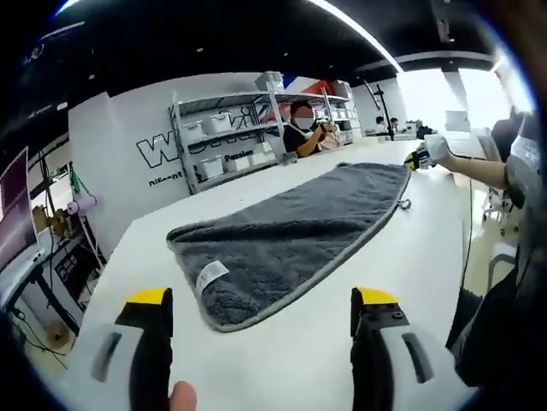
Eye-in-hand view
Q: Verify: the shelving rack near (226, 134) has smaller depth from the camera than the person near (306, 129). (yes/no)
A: no
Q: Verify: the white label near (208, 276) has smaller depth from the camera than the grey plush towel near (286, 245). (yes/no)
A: yes
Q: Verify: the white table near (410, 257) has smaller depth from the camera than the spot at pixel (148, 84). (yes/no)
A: yes
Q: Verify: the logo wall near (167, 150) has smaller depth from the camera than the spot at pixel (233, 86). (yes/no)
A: yes
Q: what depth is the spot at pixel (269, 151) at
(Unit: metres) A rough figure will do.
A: approx. 2.84 m
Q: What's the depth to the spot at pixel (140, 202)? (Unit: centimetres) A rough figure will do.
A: approx. 228 cm
